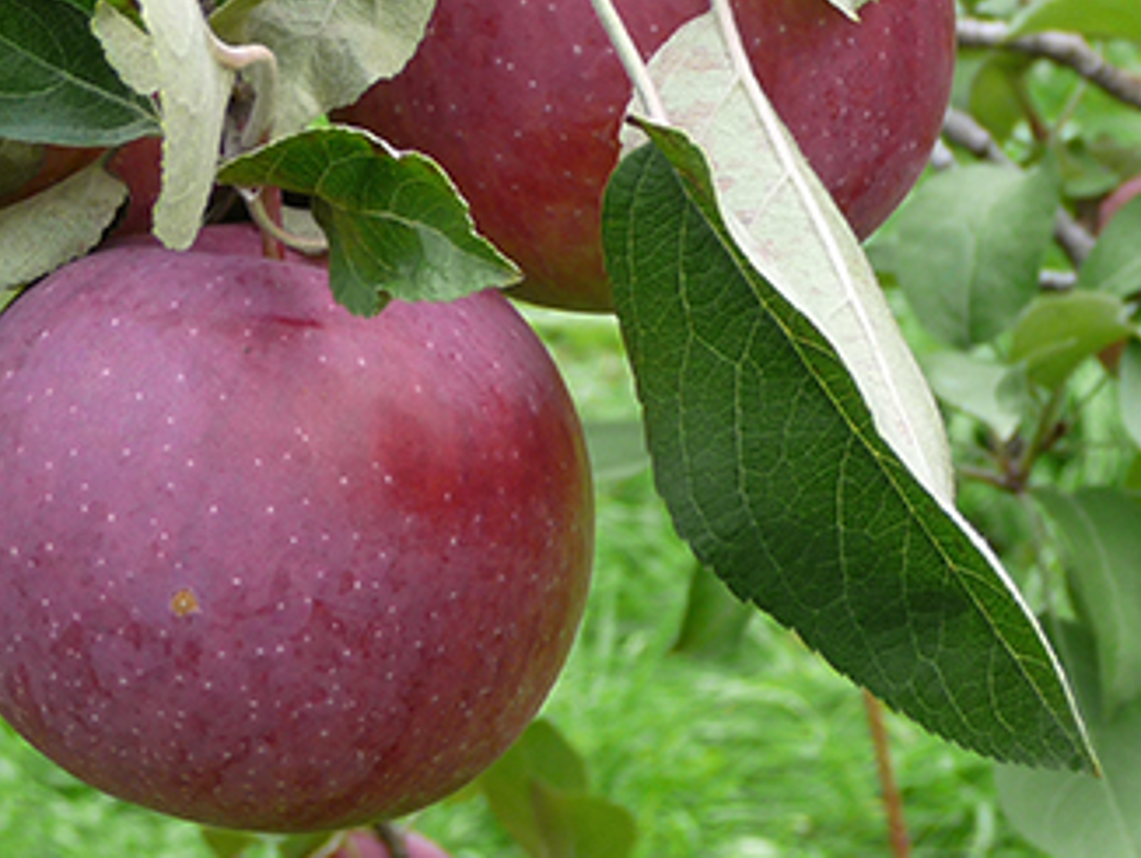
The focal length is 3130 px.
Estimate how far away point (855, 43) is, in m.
0.406
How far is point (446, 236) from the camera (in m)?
0.356
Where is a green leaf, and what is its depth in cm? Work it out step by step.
Pixel: (813, 485)
Edges: (610, 183), (1044, 765)
Size in pixels = √((1044 - 610)² + (765 - 183)²) = 726 px
Real size ≈ 8.5 cm
Distance = focal length × real size / size in pixels = 3130 × 8.5 / 726 = 36.6 cm
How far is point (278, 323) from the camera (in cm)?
38.7
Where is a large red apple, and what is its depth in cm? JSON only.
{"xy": [257, 534], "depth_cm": 37.2}
